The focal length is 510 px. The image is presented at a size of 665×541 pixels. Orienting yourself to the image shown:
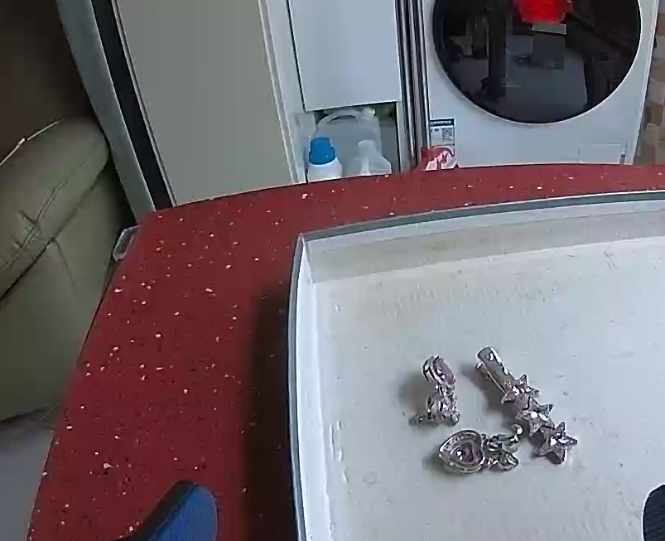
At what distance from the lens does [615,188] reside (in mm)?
347

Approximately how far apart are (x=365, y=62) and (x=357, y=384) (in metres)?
1.06

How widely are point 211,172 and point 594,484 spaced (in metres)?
0.92

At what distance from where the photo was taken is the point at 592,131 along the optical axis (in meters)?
1.17

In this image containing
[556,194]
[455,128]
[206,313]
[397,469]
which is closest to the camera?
[397,469]

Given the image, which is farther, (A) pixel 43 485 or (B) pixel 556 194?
(B) pixel 556 194

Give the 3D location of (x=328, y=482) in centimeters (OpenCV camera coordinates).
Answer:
(-0.4, 8.9, 20.3)

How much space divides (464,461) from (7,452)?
3.700 ft

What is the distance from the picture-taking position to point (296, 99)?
3.622 ft

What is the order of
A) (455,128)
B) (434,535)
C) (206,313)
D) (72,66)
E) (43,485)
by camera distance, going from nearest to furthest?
(434,535), (43,485), (206,313), (72,66), (455,128)

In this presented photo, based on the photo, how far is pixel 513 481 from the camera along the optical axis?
0.19 meters

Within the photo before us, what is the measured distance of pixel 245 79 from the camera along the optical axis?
33.88 inches

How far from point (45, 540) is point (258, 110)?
0.81m

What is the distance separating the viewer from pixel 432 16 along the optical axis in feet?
3.34

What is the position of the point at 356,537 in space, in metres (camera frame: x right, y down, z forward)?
(0.007, 0.105, 0.182)

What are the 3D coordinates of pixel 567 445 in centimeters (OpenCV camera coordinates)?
(9.8, 7.3, 18.9)

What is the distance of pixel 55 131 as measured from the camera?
34.26 inches

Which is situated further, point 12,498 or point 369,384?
point 12,498

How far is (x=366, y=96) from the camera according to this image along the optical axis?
120.1cm

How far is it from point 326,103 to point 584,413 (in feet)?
3.71

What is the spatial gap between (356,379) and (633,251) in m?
0.19

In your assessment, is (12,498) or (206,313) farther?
(12,498)

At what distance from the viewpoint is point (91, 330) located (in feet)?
1.04
